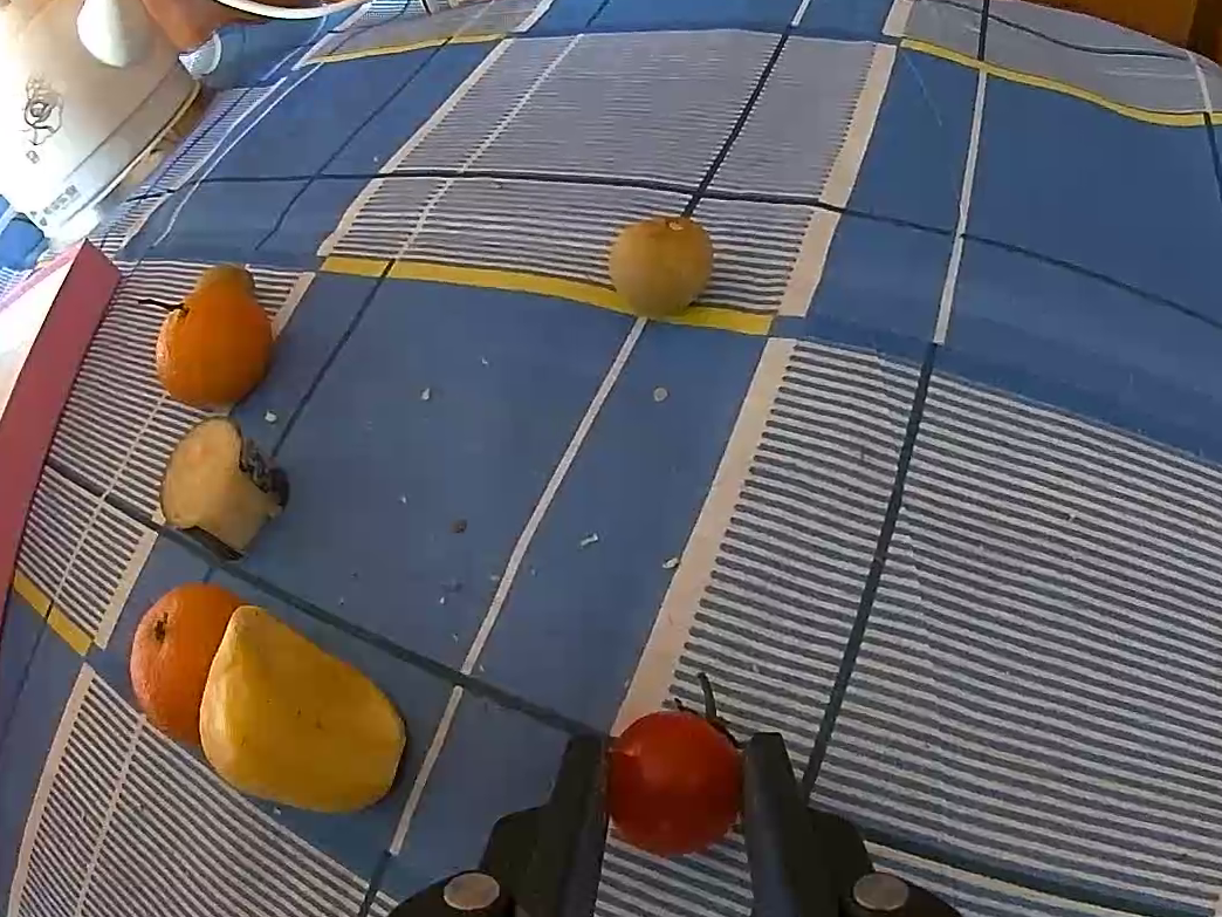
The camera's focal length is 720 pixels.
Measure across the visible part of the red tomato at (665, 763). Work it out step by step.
Physical size ≈ 2.7 cm
Endpoints: (642, 715), (707, 848)
Size in the image = √((707 − 642)² + (848 − 715)²) = 148 px
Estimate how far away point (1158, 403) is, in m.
0.150
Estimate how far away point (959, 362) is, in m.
0.163
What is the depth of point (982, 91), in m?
0.202
